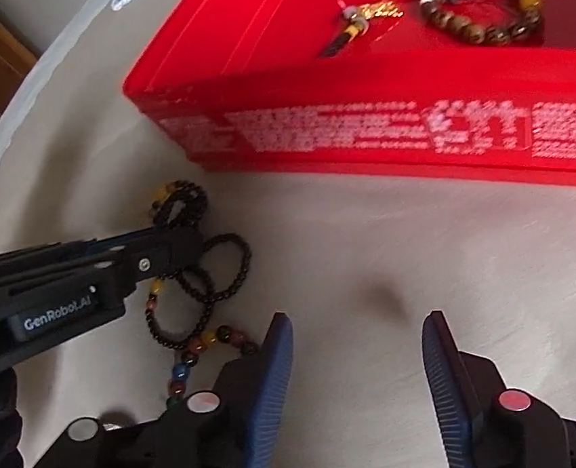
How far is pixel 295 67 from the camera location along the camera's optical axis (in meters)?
0.126

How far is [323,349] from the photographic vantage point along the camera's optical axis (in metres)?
0.153

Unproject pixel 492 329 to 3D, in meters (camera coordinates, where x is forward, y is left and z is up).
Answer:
(0.125, -0.068, -0.033)

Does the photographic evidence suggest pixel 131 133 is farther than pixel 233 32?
Yes

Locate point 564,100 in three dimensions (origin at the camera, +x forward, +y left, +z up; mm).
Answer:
(94, -77, 38)

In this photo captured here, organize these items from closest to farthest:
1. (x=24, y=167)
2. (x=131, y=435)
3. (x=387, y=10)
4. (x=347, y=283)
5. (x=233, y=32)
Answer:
(x=131, y=435) < (x=347, y=283) < (x=387, y=10) < (x=233, y=32) < (x=24, y=167)

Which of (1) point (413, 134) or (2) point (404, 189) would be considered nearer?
(1) point (413, 134)

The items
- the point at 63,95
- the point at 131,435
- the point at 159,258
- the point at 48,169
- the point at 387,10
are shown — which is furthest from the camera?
the point at 63,95

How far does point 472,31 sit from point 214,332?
0.613ft

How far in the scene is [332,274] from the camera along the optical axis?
165 mm

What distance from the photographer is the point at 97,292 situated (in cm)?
13.1

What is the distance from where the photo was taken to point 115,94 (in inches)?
13.58

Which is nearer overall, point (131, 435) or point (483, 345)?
point (131, 435)

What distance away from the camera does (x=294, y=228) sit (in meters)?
0.183

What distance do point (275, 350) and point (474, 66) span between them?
0.092m

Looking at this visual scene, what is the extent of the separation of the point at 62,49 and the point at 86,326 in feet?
2.091

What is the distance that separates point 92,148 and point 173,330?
20.3 centimetres

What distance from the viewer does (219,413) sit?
78 mm

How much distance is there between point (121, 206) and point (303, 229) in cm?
14.0

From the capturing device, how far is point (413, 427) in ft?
0.411

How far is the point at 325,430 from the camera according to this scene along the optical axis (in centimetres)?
14.0

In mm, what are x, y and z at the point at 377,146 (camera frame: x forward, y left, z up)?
(152, -33, 33)

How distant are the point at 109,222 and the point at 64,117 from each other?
0.222 meters
